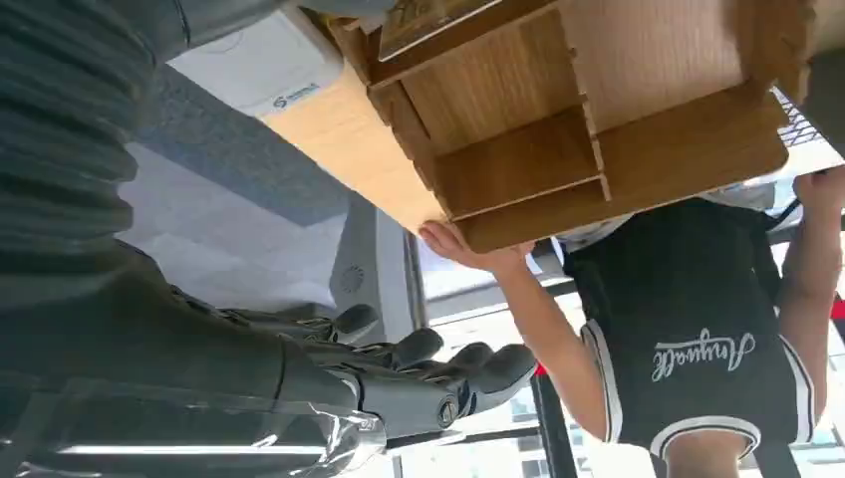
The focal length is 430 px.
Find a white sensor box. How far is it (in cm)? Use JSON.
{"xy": [250, 60], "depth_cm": 26.2}
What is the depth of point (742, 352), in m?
0.708
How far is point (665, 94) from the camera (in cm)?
27.1
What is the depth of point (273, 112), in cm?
30.8
